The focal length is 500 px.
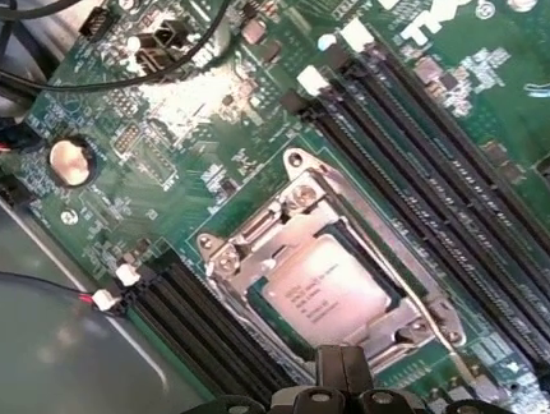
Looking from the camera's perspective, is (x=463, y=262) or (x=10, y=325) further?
(x=10, y=325)

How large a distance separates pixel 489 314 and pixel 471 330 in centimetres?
1.3

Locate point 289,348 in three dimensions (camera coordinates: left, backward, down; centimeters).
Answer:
(-0.6, -22.0, 6.2)

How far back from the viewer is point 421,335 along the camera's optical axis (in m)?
0.196

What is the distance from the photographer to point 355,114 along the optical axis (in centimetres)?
18.0

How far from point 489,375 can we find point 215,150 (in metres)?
0.145

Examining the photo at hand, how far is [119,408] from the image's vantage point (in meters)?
0.218

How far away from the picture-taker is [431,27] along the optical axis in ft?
0.554

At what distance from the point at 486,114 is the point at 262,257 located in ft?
0.332

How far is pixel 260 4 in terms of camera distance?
0.185 metres

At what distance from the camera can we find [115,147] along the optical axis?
223 millimetres

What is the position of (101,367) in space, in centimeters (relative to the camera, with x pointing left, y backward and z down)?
(7.7, -22.5, 7.1)

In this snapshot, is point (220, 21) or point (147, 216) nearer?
point (220, 21)

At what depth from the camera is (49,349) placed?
213 mm

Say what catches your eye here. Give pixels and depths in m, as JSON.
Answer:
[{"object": "cpu", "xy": [323, 290], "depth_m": 0.202}]

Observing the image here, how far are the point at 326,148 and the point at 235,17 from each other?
0.194 ft

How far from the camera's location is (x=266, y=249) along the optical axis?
206mm
